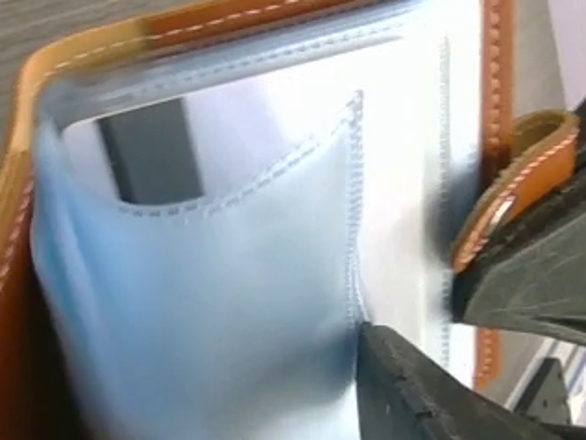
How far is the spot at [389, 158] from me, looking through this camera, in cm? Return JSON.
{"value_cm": 12.8}
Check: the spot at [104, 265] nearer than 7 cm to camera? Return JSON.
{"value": false}
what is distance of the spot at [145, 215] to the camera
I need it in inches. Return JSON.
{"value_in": 4.2}
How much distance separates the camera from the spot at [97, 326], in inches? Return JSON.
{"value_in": 4.0}
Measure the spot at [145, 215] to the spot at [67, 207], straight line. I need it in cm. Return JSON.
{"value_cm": 1.2}
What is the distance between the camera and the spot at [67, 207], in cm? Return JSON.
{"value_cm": 9.7}
